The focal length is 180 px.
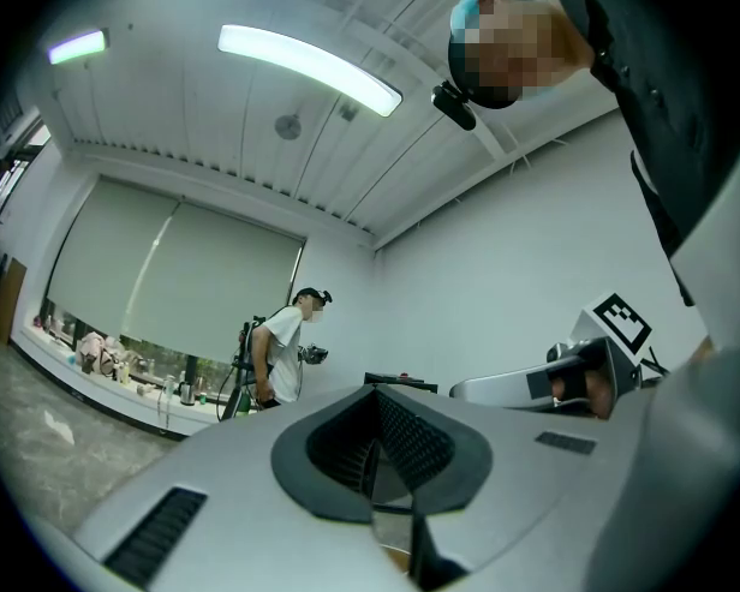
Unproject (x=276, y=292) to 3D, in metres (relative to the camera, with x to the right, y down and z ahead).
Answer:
(-1.091, -0.042, 1.986)

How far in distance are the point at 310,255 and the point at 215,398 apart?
1.943 metres

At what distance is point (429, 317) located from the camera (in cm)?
160.3

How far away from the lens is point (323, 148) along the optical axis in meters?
1.374

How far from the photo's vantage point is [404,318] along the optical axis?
1.875 meters

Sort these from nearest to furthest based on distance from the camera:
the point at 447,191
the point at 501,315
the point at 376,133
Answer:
the point at 501,315
the point at 376,133
the point at 447,191

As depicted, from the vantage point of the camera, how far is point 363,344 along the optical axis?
2210 mm

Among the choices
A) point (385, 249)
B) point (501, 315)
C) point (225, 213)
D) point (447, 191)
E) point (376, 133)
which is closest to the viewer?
point (501, 315)

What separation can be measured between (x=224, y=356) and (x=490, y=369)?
237.4 cm

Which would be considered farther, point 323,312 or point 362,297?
point 362,297

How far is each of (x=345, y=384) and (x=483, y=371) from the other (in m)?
1.476

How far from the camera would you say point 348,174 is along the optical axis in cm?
166.1

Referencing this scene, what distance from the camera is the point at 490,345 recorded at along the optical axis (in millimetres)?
1073

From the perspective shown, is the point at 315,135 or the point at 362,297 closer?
the point at 315,135

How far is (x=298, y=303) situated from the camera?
1.235 meters

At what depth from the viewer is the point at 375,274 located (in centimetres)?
255.8

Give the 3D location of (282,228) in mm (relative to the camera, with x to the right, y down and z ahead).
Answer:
(-1118, -864, 2115)

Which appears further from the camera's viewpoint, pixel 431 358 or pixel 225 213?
pixel 225 213

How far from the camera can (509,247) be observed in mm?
1102

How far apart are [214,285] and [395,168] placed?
7.315 feet

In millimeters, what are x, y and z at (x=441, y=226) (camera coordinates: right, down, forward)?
(749, -733, 1754)

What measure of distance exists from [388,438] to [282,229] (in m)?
2.515

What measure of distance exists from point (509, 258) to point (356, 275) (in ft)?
5.779
